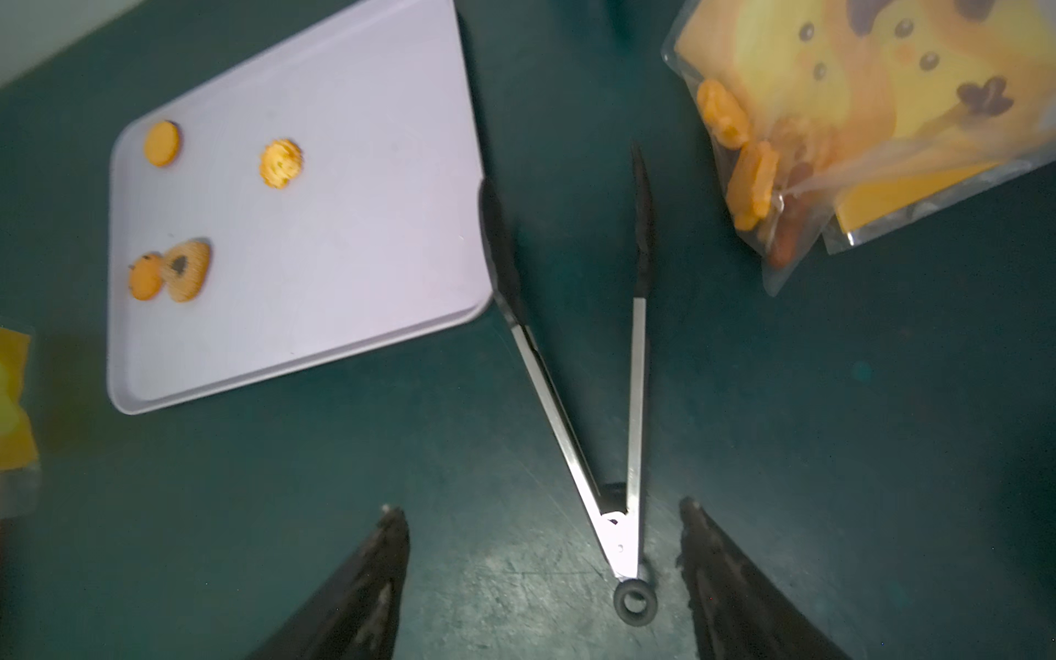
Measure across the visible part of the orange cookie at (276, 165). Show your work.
Actual span: about 4.3 cm
Opposite edges: (263, 178), (297, 147)
Span in pixels = sqrt((297 - 263)^2 + (178 - 147)^2) = 46 px
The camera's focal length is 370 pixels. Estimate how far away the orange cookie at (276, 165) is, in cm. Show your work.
Depth = focal length * actual span / span in pixels = 370 * 4.3 / 46 = 34.6 cm
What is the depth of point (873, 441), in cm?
19.4
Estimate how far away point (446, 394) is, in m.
0.264
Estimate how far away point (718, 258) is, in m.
0.227
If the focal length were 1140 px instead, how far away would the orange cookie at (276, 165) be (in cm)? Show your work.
Depth = focal length * actual span / span in pixels = 1140 * 4.3 / 46 = 106.6 cm
